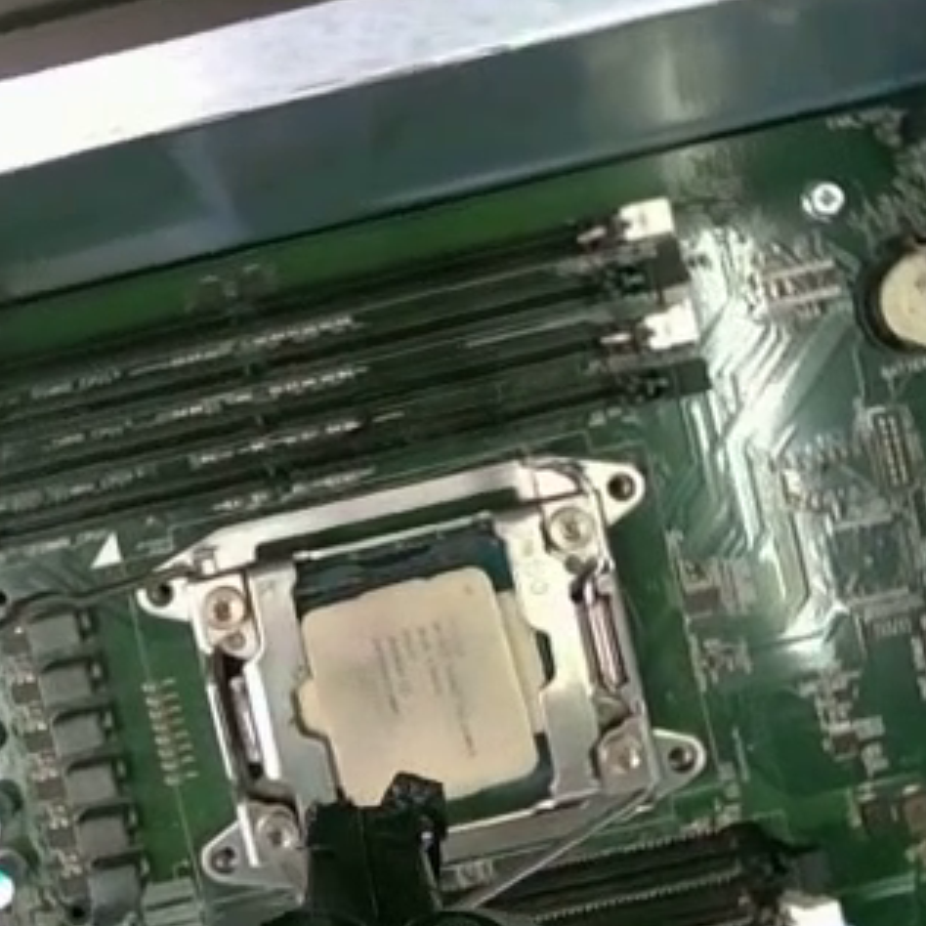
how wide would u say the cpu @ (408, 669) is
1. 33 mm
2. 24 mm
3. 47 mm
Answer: 3
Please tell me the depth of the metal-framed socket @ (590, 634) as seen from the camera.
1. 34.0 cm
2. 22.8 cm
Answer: 2
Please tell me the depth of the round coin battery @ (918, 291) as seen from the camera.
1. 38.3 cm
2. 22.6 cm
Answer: 2
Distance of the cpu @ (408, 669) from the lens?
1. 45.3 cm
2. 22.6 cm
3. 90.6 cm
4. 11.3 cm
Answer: 2
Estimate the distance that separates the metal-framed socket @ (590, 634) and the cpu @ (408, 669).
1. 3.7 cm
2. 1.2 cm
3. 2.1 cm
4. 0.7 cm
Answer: 1
